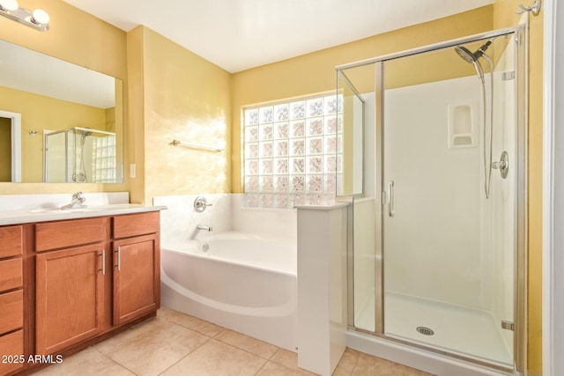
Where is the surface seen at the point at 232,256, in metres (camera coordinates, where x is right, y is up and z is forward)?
(-0.50, -0.69, 2.69)

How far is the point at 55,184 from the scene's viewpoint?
6.22 ft

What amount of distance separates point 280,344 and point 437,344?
898 millimetres

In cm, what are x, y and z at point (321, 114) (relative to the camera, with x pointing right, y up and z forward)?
(40, 74, 270)

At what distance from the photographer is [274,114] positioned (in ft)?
9.73

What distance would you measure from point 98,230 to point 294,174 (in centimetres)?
180

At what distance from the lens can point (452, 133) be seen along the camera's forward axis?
201 cm

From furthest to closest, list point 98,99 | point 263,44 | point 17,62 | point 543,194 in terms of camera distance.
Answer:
point 263,44 → point 98,99 → point 17,62 → point 543,194

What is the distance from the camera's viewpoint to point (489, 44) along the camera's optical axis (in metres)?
1.52

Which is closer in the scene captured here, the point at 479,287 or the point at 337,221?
the point at 337,221

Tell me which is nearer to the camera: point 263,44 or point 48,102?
point 48,102

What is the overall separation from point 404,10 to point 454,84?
0.68 m

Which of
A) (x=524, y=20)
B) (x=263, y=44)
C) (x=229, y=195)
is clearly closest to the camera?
(x=524, y=20)

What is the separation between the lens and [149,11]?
203cm

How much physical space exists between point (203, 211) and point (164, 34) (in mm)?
1655

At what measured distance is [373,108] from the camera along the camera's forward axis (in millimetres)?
1792

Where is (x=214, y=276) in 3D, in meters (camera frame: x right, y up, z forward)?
(-0.48, -0.62, 1.88)

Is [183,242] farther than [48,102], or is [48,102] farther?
[183,242]

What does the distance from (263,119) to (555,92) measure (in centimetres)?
243

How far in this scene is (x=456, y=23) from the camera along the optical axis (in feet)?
6.86

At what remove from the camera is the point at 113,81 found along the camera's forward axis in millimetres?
2221

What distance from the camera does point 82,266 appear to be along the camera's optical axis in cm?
154

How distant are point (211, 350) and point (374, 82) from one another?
196cm
